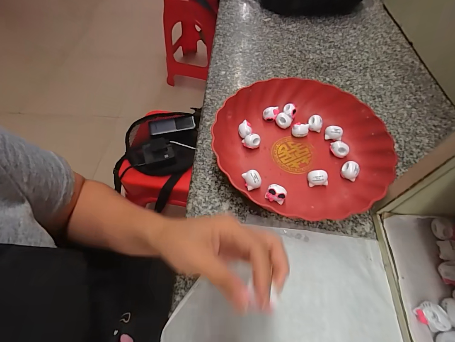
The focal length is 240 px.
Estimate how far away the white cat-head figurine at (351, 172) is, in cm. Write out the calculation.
Opposite edges: (354, 161), (346, 179)
Real span ≈ 2.8 cm
Span in the image = √((354 − 346)² + (179 − 161)²) = 20 px
Distance from the camera = focal length × real span / span in the image = 240 × 2.8 / 20 = 33.6 cm
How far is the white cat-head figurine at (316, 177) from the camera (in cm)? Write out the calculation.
Opposite edges: (307, 178), (327, 178)
Real span ≈ 2.9 cm
Span in the image = 327 − 307 = 20 px
Distance from the camera = focal length × real span / span in the image = 240 × 2.9 / 20 = 34.8 cm
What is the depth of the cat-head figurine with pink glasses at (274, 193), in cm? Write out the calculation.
Opposite edges: (266, 190), (285, 197)
Real span ≈ 2.7 cm
Span in the image = √((285 − 266)² + (197 − 190)²) = 20 px
Distance from the camera = focal length × real span / span in the image = 240 × 2.7 / 20 = 32.4 cm
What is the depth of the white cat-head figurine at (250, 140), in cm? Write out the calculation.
Opposite edges: (241, 141), (260, 141)
Real span ≈ 3.0 cm
Span in the image = 260 − 241 = 19 px
Distance from the camera = focal length × real span / span in the image = 240 × 3.0 / 19 = 37.9 cm
